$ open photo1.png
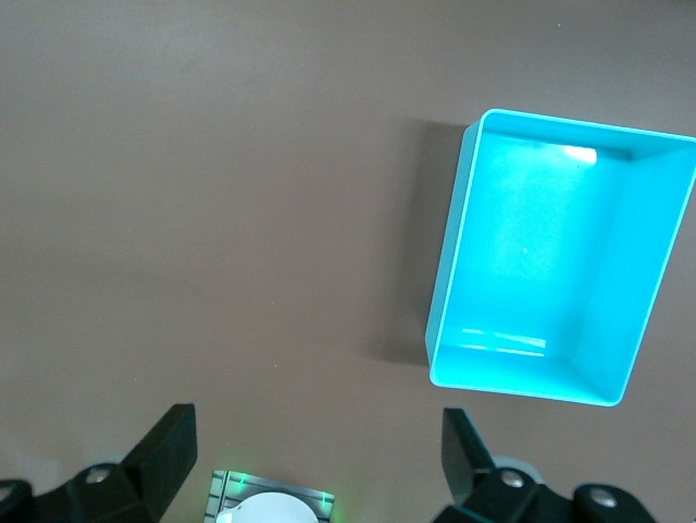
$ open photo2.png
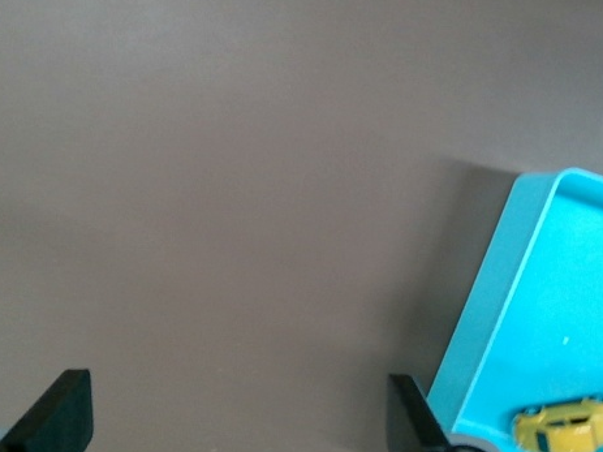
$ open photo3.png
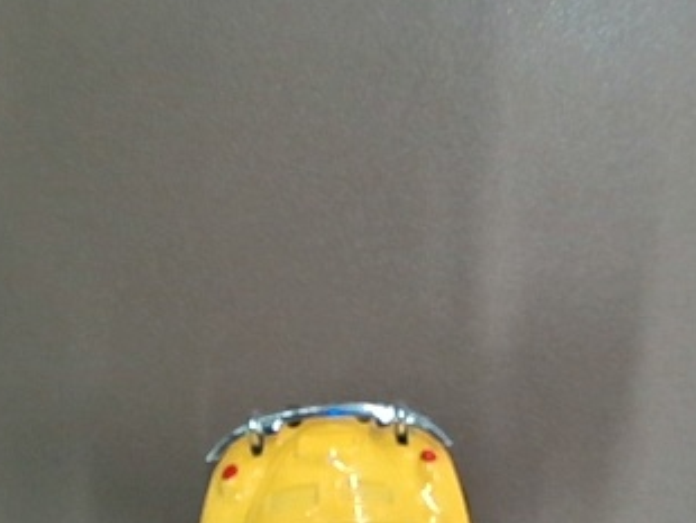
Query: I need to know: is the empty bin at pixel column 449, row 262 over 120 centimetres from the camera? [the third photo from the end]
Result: no
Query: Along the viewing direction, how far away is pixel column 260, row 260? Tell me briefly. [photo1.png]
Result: 57.4 centimetres.
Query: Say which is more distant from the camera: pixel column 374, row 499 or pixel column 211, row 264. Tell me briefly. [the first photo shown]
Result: Pixel column 374, row 499 lies farther out.
